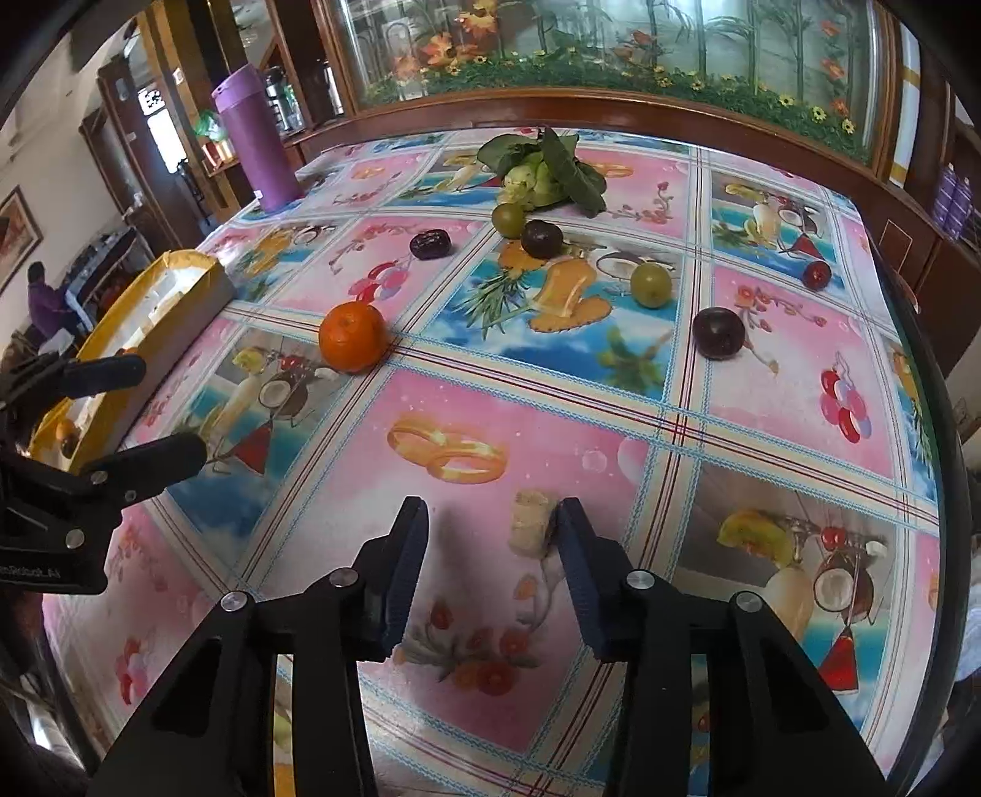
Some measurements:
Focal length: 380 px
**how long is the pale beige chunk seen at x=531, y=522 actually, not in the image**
23 mm.

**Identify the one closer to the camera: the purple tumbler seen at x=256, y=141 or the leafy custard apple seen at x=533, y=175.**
The leafy custard apple.

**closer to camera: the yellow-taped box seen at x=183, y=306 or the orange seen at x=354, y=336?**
The orange.

